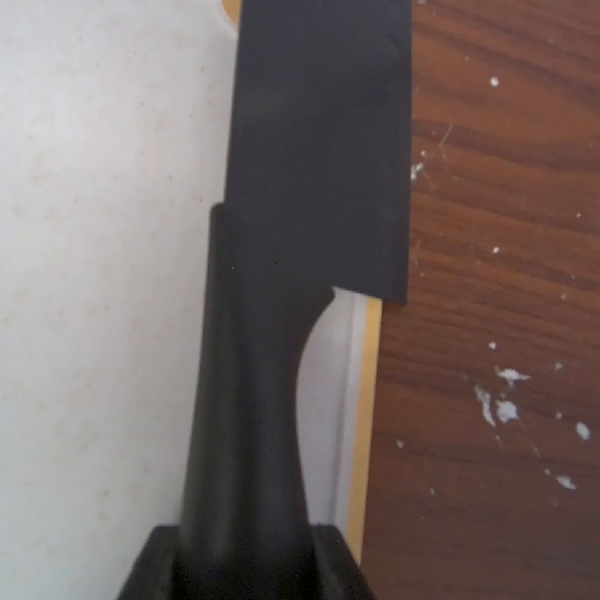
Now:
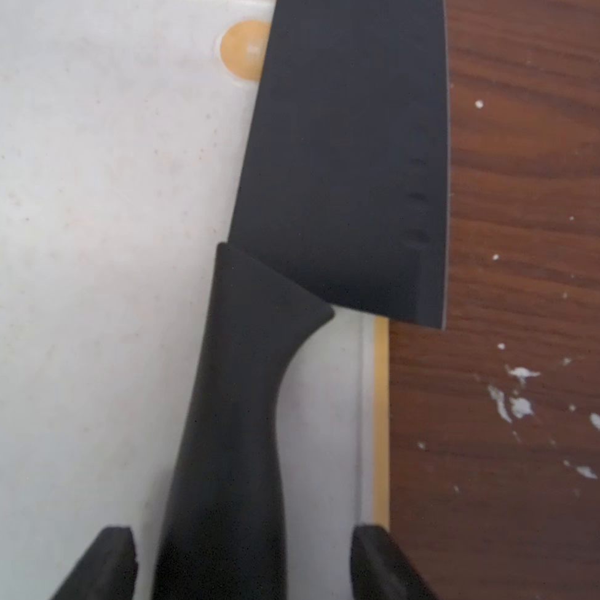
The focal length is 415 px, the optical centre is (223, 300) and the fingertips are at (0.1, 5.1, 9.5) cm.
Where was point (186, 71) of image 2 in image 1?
[181, 14]
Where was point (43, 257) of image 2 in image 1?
[6, 211]
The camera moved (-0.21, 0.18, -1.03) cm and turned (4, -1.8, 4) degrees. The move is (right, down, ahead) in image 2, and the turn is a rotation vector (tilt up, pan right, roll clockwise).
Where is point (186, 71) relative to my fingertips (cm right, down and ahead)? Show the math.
In image 1: (181, 14)
Lens distortion: small
Corrected for the turn = (181, 14) rotated by (-4, 1.8, -4) degrees = (178, 59)
Parallax in y = 59 − 71 = -12 px
Pixels from centre = 59 − 300 = -241 px
Depth = (focal length × move down − pixels from centre × move ahead) ÷ parallax = (415 × 0.18 − (-241) × (-1.03)) ÷ (-12) = (74.7 − 248.23) ÷ (-12) = -173.53 ÷ (-12) = 14.5 cm
Right of the camera ≈ -1.3 cm
Down from the camera ≈ -7.5 cm
From the fingertips = (right, down, depth) − fingertips = (-1.3, -7.5, 14.5) − (0.1, 5.1, 9.5) = (-1.4, -12.6, 5.0) cm
Between the fingers? no
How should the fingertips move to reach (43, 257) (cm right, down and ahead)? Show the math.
In image 1: (6, 211)
Lens distortion: small
Corrected for the turn = (6, 211) rotated by (-4, 1.8, -4) degrees = (20, 256)
Parallax in x = 20 − 43 = -23 px
Pixels from centre = 20 − 223 = -203 px
Depth = (focal length × move right − pixels from centre × move ahead) ÷ parallax = (415 × (-0.21) − (-203) × (-1.03)) ÷ (-23) = (-87.15 − 209.09) ÷ (-23) = -296.24 ÷ (-23) = 12.9 cm
Right of the camera = (x − centre x) × depth ÷ focal length = (43 − 223) × 12.9 ÷ 415 = -5.6 cm
Down from the camera = (y − centre y) × depth ÷ focal length = (257 − 300) × 12.9 ÷ 415 = -1.3 cm
From the fingertips = (right, down, depth) − fingertips = (-5.6, -1.3, 12.9) − (0.1, 5.1, 9.5) = (-5.7, -6.4, 3.4) cm
Between the fingers? no
